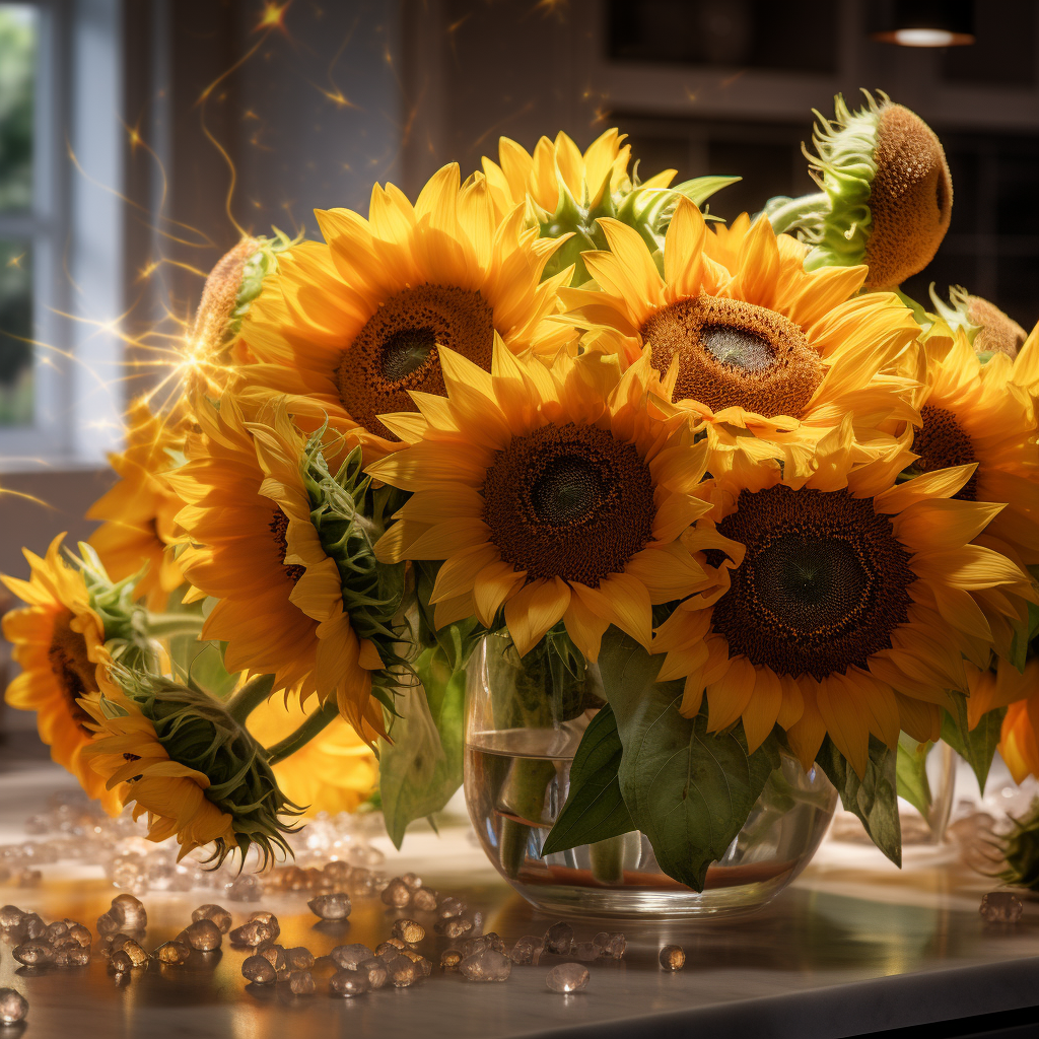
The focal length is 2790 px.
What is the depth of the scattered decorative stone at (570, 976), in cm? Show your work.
Endpoints: (546, 977), (589, 977)
Real size ≈ 1.8 cm
Size in pixels = 589 − 546 = 43 px
Depth = focal length × real size / size in pixels = 2790 × 1.8 / 43 = 116.8 cm
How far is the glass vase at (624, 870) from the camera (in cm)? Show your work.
Endpoints: (467, 672), (827, 831)
Real size ≈ 18.1 cm
Size in pixels = √((827 − 467)² + (831 − 672)²) = 394 px
Depth = focal length × real size / size in pixels = 2790 × 18.1 / 394 = 128.2 cm
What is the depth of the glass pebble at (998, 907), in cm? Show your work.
Endpoints: (979, 907), (1023, 907)
Real size ≈ 2.0 cm
Size in pixels = 1023 − 979 = 44 px
Depth = focal length × real size / size in pixels = 2790 × 2.0 / 44 = 126.8 cm
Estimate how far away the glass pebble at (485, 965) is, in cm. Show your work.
Endpoints: (459, 965), (511, 965)
Real size ≈ 2.2 cm
Size in pixels = 511 − 459 = 52 px
Depth = focal length × real size / size in pixels = 2790 × 2.2 / 52 = 118.0 cm
